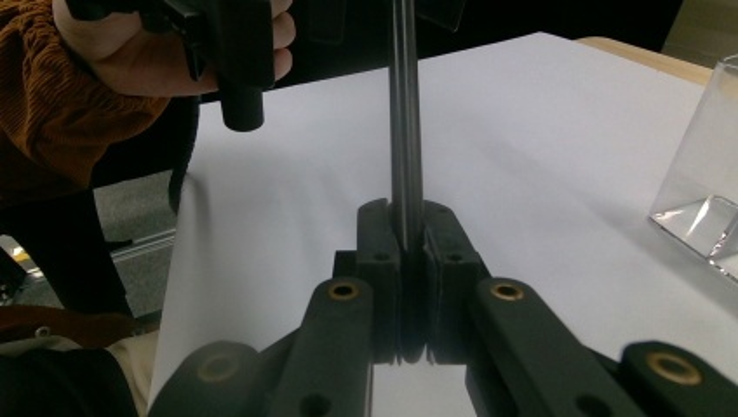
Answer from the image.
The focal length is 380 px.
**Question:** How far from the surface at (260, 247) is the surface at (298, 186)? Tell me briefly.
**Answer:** About 7.1 cm, straight-line.

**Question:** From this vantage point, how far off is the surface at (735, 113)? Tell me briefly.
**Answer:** About 17.8 cm from the camera.

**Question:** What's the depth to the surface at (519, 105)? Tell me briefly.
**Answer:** 38.1 cm.

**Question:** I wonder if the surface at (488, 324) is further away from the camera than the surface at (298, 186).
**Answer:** nope

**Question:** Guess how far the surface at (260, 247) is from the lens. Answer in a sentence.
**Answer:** It's 26.3 cm away.

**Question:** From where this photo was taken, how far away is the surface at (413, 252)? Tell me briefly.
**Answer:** Maybe 8.5 cm.

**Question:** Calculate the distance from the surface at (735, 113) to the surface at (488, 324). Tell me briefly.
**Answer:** About 20.3 cm apart.

